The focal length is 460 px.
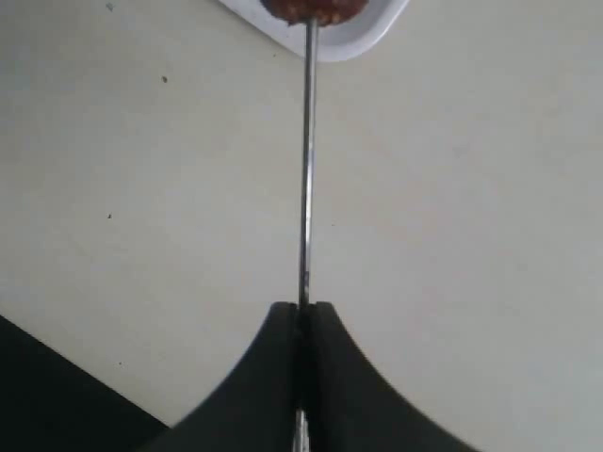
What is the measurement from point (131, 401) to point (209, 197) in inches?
5.12

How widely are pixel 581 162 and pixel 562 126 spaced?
0.018 metres

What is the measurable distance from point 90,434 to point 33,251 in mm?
113

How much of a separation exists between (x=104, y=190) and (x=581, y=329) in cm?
25.2

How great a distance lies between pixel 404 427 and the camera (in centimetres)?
6.7

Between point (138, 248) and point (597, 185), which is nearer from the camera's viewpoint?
point (597, 185)

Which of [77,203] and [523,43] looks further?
[77,203]

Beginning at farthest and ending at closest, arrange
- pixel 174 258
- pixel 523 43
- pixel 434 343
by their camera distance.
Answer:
pixel 174 258 > pixel 434 343 > pixel 523 43

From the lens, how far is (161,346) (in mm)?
263

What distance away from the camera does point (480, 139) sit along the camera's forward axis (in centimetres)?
21.8

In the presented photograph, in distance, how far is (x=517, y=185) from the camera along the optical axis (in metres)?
0.218

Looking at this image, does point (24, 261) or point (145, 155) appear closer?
point (145, 155)

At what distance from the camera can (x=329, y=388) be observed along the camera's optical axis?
0.078 metres

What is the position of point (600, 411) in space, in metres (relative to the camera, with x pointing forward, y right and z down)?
(0.224, 0.144, 0.098)

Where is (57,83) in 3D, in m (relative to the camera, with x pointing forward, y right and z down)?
(0.254, -0.132, -0.067)

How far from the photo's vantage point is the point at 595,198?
0.212 m

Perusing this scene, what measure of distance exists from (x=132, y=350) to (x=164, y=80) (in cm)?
15.2

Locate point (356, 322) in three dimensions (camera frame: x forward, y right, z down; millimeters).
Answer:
(240, 29, 59)

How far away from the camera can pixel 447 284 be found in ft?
0.753

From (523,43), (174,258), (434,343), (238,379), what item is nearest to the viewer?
(238,379)

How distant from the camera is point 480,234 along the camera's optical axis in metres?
0.223

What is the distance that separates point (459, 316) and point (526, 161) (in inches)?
3.18

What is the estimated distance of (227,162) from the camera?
0.242 m
